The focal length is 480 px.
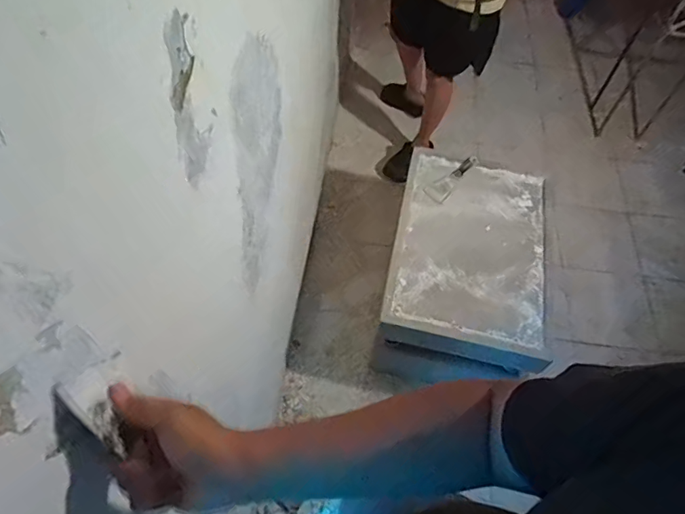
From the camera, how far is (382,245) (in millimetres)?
1745

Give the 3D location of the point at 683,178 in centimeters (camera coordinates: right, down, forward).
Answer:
(129.0, -29.7, 180.9)

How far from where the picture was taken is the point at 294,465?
1.255ft

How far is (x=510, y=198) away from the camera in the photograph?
4.685 feet

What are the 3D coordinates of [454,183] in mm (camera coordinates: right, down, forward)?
(334, -220, 1430)

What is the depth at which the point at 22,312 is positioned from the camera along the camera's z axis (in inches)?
11.53

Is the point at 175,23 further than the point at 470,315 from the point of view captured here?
No

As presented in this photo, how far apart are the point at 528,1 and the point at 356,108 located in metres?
1.161

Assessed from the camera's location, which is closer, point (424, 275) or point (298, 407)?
point (424, 275)

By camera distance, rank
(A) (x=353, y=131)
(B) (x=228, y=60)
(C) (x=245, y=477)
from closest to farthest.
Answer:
(C) (x=245, y=477) < (B) (x=228, y=60) < (A) (x=353, y=131)

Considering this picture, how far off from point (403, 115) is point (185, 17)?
1.598 metres

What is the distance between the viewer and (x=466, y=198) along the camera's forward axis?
4.659ft

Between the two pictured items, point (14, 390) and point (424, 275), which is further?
point (424, 275)

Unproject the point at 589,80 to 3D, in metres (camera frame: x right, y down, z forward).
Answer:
(1.128, -0.806, 2.180)

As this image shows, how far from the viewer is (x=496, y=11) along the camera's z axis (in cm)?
129.5

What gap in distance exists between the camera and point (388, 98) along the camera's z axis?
79.85 inches

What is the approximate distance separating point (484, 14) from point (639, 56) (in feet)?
4.224

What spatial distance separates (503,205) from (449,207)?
16.4 centimetres

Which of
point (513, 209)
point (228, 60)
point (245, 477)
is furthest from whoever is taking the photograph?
point (513, 209)

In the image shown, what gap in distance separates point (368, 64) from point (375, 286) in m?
1.185

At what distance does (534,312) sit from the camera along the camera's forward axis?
122.7cm

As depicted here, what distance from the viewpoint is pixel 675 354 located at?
1589 millimetres

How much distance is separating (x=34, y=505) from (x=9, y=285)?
308 millimetres
